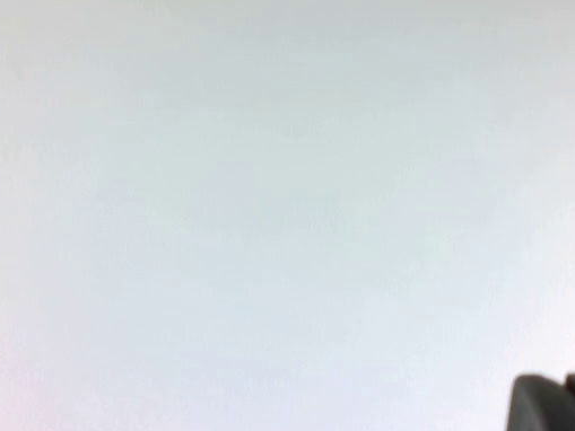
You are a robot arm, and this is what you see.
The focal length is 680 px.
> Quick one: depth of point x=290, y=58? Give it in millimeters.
330
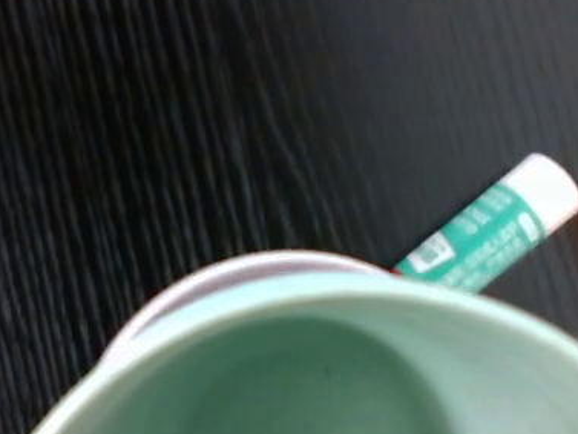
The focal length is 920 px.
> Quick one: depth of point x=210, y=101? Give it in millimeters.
291
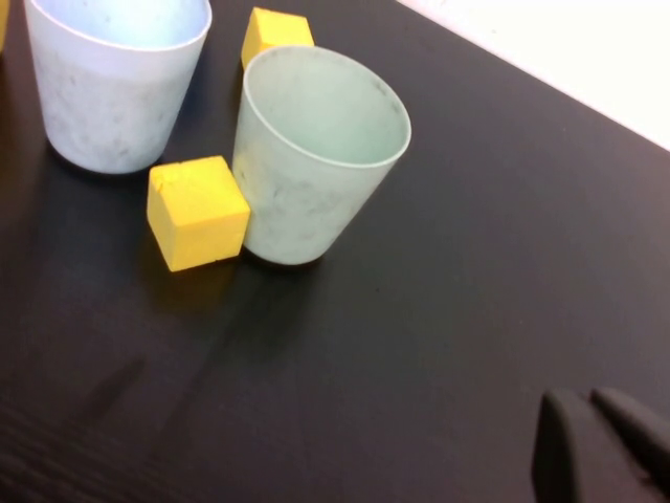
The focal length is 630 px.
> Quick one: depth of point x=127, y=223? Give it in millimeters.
315
